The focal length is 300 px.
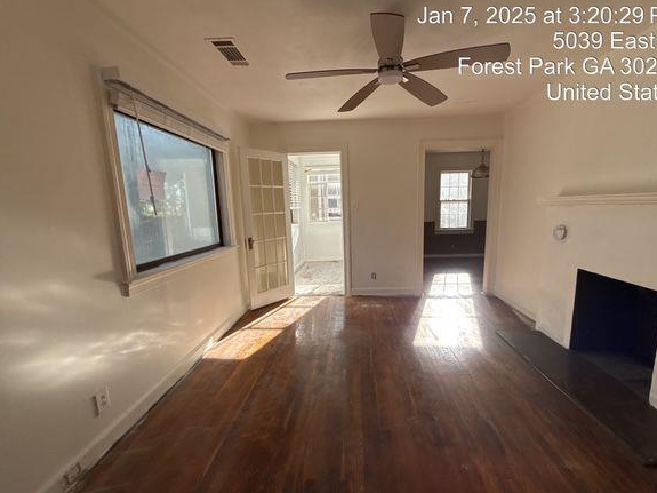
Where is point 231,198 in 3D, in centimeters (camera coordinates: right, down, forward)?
(-108, -53, 343)

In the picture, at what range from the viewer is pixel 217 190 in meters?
3.35

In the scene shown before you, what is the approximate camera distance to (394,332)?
3027mm

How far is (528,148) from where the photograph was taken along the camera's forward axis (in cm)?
326

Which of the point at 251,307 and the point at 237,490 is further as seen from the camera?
the point at 251,307

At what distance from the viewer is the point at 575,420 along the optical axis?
169cm

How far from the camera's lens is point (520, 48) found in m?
2.18

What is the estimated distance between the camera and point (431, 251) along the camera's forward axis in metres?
7.05

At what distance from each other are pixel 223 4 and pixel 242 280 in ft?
9.01

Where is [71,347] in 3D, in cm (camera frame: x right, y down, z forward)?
(-124, 49, 150)

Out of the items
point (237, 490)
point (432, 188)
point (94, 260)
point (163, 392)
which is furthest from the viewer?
point (432, 188)

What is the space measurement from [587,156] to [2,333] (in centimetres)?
378

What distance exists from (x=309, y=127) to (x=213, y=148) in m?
1.46

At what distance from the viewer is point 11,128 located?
1272mm

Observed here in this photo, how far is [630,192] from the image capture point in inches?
76.6

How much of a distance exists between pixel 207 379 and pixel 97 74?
6.86ft

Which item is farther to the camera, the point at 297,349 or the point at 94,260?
the point at 297,349

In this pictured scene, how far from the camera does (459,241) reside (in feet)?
22.8

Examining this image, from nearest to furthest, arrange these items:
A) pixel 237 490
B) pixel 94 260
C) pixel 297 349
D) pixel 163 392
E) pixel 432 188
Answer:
pixel 237 490
pixel 94 260
pixel 163 392
pixel 297 349
pixel 432 188

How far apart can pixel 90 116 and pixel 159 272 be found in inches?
38.4

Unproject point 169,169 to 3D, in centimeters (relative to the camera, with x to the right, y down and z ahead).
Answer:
(-128, -62, 251)

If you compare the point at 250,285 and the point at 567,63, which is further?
the point at 250,285

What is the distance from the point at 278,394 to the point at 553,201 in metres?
2.81
